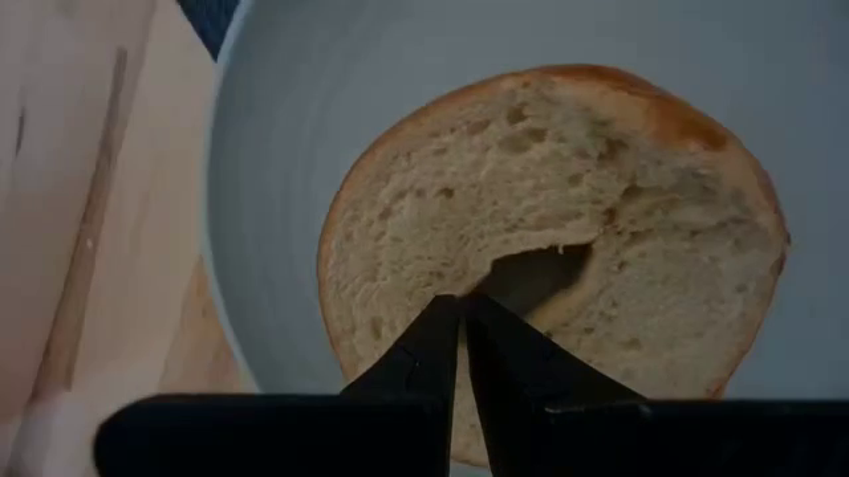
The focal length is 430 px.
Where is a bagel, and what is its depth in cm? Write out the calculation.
Pixel: (597, 199)
Opposite edges: (326, 216), (790, 240)
Size in the image = sqrt((790 - 326)^2 + (240 - 216)^2) = 465 px
Actual size ≈ 9.7 cm
Distance from the camera = focal length * actual size / size in the image = 430 * 9.7 / 465 = 9.0 cm
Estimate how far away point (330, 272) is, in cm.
10.3
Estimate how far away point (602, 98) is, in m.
0.08
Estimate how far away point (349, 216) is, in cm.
9.9
